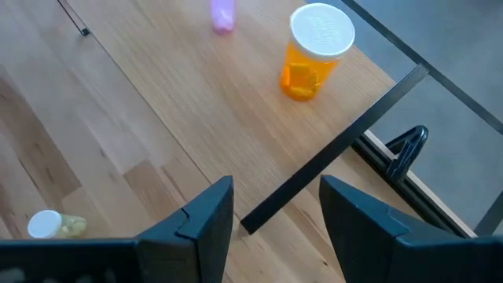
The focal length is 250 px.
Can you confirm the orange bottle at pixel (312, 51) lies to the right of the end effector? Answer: yes
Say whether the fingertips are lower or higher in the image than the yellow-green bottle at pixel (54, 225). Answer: higher
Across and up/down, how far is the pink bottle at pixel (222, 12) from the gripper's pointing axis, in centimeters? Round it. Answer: left 4 / up 8
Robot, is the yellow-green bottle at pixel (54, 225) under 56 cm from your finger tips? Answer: yes
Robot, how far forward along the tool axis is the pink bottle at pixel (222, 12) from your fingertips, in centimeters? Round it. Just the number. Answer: 15
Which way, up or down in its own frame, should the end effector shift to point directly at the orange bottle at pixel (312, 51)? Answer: up
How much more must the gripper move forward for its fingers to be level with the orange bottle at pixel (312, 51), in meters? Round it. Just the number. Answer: 0.08
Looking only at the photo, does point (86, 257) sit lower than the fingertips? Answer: yes
